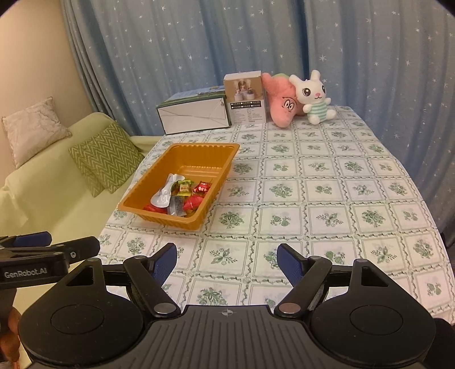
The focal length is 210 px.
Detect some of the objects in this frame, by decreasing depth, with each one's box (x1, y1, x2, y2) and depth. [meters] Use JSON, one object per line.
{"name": "green chevron pillow", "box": [81, 123, 144, 193], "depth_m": 1.204}
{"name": "green chevron pillow", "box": [69, 143, 105, 197], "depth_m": 1.196}
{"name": "white green box", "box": [157, 86, 231, 134], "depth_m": 0.729}
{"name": "brown cardboard box", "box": [224, 71, 266, 124], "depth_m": 0.679}
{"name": "pink plush toy", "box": [261, 73, 305, 128], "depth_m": 0.675}
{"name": "white plush rabbit", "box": [289, 70, 336, 125], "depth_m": 0.608}
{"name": "orange plastic basket", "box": [118, 143, 239, 230], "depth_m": 0.584}
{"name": "red snack package", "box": [193, 181, 212, 195], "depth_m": 0.502}
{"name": "red snack package", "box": [143, 204, 167, 214], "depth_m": 0.472}
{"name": "red snack package", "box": [183, 194, 204, 211], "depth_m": 0.442}

